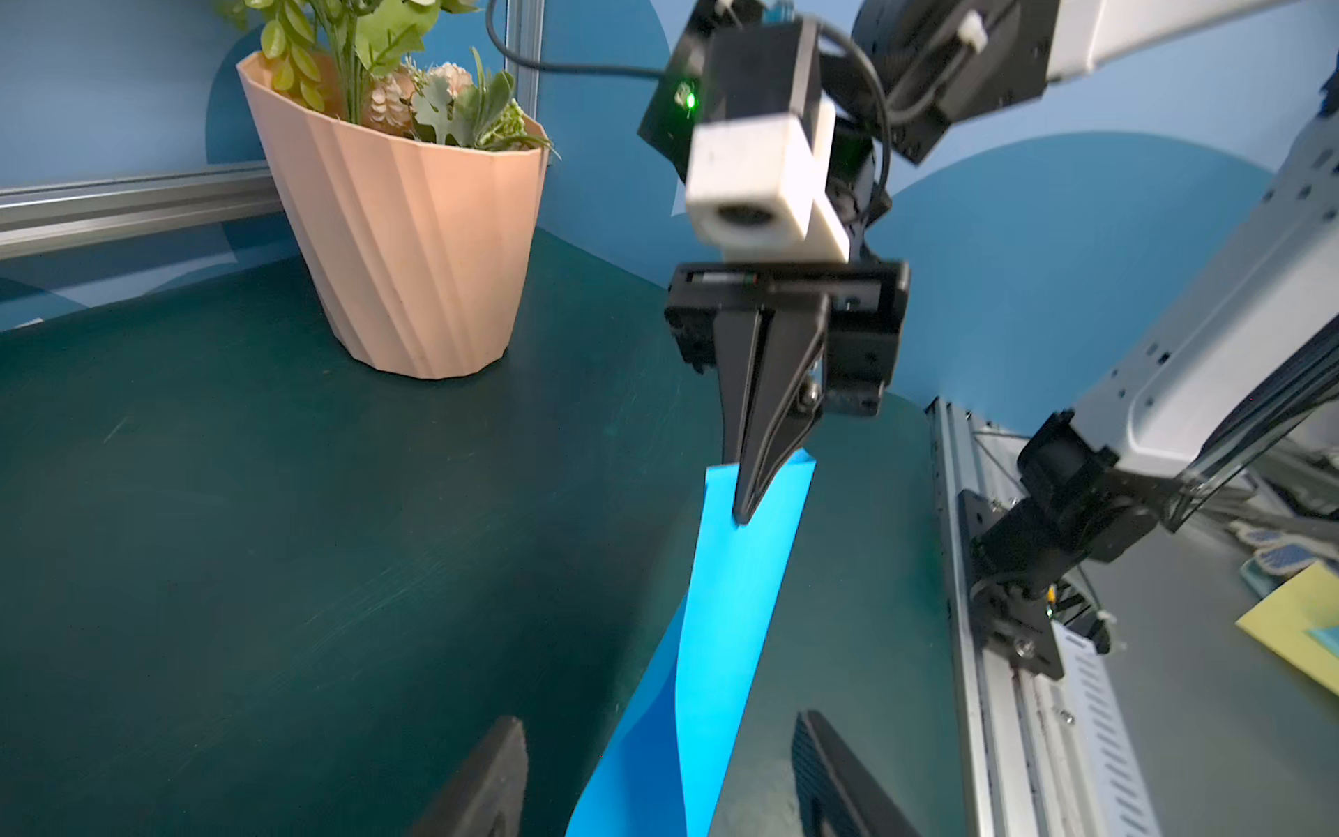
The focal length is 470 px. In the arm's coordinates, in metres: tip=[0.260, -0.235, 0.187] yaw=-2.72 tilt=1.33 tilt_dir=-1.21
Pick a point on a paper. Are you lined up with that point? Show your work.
Paper: pixel (681, 771)
Where the gripper would land if lowered straight down: below the picture
Gap right in the picture ≈ 0.023 m
Gap up in the picture ≈ 0.008 m
Picture right, in the arm's axes = (cos(yaw), sin(yaw)) = (cos(-2.72), sin(-2.72)) = (-0.912, -0.409)
Picture up, in the arm's axes = (-sin(yaw), cos(yaw)) = (0.409, -0.912)
Move = gap right × picture right + gap up × picture up = 0.023 × (-0.912, -0.409) + 0.008 × (0.409, -0.912) = (-0.018, -0.017) m
New position = tip + move = (0.260, -0.235) + (-0.018, -0.017) = (0.242, -0.252) m
Length of the move = √((-0.018)² + (-0.017)²) = 0.025 m
Lined up (within 0.02 m)? 0.025 ≥ 0.02, so no
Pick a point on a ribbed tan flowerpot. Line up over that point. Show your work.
Ribbed tan flowerpot: pixel (411, 219)
Where the gripper would land if lowered straight down: below the picture
Gap right in the picture ≈ -0.159 m
Gap up in the picture ≈ 0.279 m
Picture right, in the arm's axes = (cos(yaw), sin(yaw)) = (cos(-2.72), sin(-2.72)) = (-0.912, -0.409)
Picture up, in the arm's axes = (-sin(yaw), cos(yaw)) = (0.409, -0.912)
Move = gap right × picture right + gap up × picture up = -0.159 × (-0.912, -0.409) + 0.279 × (0.409, -0.912) = (0.259, -0.189) m
New position = tip + move = (0.260, -0.235) + (0.259, -0.189) = (0.519, -0.424) m
Length of the move = √(0.259² + (-0.189)²) = 0.321 m
Lined up before the move (within 0.02 m)? 0.321 ≥ 0.02, so no
